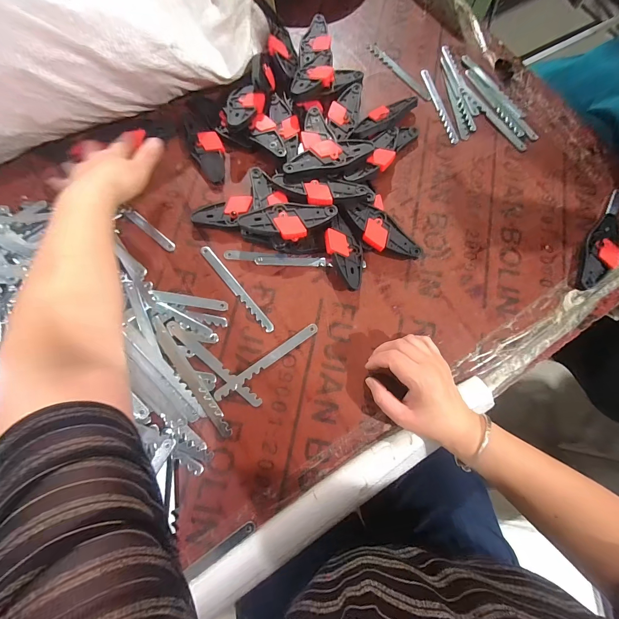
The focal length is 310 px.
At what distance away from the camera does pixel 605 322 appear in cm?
49.6

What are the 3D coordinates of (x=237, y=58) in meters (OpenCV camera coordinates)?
(-0.103, -0.361, 0.439)

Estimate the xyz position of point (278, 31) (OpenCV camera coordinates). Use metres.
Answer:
(-0.051, -0.452, 0.498)

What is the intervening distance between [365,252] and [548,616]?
1.195 feet

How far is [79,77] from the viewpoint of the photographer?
0.360 m

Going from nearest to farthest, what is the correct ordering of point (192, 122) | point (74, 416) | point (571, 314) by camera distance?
point (74, 416) → point (571, 314) → point (192, 122)

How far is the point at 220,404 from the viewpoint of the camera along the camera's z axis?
0.360 m

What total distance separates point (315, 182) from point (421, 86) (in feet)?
0.913

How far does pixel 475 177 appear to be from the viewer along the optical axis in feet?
1.506

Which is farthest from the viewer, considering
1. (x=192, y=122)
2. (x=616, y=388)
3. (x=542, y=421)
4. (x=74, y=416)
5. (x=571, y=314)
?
(x=542, y=421)

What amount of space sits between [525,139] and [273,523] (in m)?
0.638

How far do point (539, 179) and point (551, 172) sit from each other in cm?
2.4

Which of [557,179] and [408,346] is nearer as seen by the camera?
[408,346]

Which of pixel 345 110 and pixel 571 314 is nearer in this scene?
pixel 571 314

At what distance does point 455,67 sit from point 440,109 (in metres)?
0.092

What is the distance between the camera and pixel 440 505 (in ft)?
1.543

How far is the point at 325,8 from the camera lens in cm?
55.1

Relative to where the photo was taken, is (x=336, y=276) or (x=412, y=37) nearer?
(x=336, y=276)

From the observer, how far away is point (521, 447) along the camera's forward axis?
32.5 centimetres

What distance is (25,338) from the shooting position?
0.212 m

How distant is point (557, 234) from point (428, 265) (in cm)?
19.5

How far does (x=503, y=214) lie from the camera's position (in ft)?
1.453

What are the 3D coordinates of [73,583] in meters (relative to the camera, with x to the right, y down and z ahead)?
(-0.106, 0.123, 0.137)
